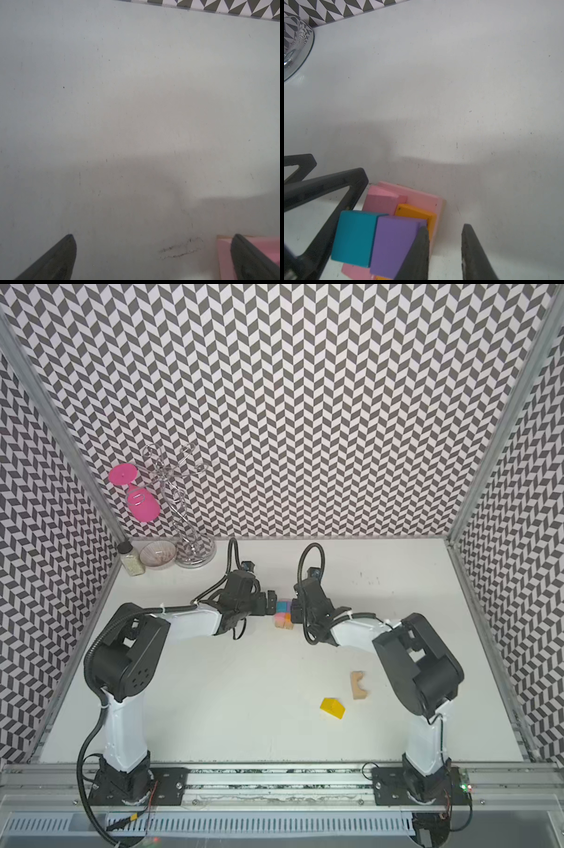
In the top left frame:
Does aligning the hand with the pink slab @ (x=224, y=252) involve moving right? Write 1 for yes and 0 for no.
1
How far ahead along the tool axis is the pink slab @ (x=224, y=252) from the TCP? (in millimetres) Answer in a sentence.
Along the gripper's pointing direction, the pink slab @ (x=224, y=252) lies ahead of the fingertips by 12 mm.
